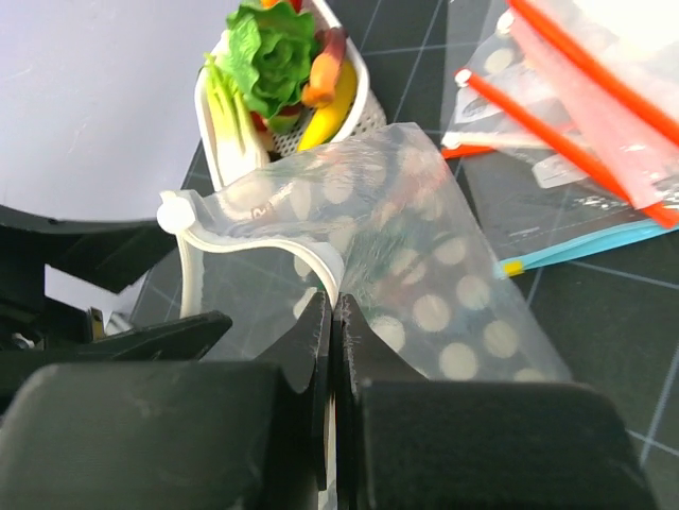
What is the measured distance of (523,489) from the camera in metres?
0.030

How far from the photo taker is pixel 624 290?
0.311 m

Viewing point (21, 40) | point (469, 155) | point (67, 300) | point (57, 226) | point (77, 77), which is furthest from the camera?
point (67, 300)

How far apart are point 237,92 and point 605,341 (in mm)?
520

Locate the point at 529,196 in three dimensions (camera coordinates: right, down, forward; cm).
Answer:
(17.0, -5.3, 37.2)

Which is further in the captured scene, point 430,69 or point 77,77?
point 77,77

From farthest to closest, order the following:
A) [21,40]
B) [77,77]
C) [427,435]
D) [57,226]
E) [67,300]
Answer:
[67,300], [77,77], [21,40], [57,226], [427,435]

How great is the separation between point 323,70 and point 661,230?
1.016 ft

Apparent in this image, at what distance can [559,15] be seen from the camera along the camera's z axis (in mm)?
386

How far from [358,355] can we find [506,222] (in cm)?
32.8

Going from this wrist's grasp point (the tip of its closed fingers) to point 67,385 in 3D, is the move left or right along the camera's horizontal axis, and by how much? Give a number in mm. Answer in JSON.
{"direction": "left", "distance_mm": 20}

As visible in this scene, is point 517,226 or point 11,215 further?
point 517,226

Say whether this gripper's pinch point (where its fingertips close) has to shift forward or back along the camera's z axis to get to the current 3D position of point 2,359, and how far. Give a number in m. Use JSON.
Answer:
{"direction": "forward", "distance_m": 0.026}

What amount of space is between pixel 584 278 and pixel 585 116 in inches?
5.47

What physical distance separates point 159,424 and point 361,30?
2.090 ft

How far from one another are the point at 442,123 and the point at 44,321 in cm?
39.6

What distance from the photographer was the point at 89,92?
672 millimetres

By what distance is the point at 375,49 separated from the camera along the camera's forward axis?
0.550 metres

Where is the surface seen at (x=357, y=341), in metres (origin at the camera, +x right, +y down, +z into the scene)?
(0.004, 0.021, 0.100)

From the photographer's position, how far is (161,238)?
28.5cm

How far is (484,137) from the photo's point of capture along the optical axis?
409 millimetres

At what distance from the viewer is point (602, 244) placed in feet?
1.065

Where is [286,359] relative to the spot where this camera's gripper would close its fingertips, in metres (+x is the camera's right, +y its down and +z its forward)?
(-0.009, 0.004, -0.063)

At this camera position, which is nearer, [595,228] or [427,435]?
[427,435]

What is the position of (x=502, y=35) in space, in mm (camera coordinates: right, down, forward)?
(168, -229, 430)

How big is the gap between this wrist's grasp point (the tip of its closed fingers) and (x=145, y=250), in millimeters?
188

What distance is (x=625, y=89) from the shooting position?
0.329m
